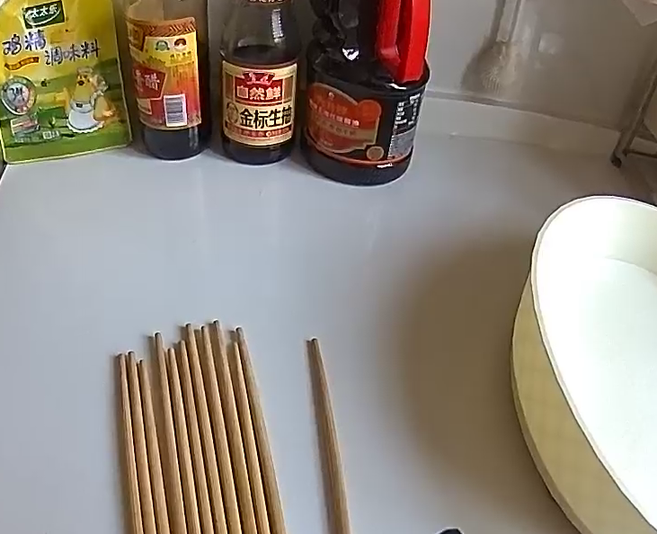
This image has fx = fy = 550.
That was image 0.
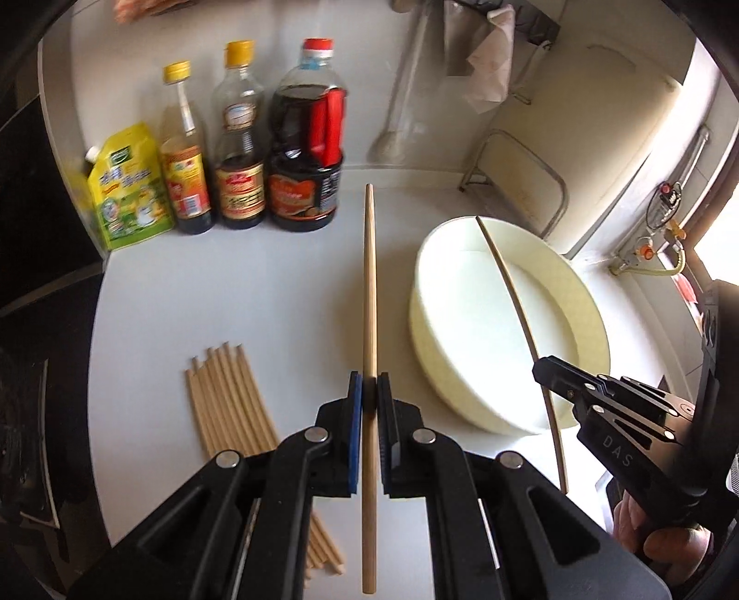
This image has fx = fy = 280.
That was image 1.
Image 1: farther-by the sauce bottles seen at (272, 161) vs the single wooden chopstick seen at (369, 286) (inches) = 6.0
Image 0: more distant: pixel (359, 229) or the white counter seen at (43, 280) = pixel (359, 229)
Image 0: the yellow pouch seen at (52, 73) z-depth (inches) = 17.0
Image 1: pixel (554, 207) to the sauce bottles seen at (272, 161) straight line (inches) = 16.2
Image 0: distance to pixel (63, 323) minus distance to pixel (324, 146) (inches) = -4.7
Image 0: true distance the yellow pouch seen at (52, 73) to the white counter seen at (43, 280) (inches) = 8.0
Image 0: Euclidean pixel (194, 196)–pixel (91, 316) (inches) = 5.6
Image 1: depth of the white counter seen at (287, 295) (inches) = 12.7
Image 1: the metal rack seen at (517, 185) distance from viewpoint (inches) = 16.2
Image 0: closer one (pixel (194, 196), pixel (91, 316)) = pixel (91, 316)
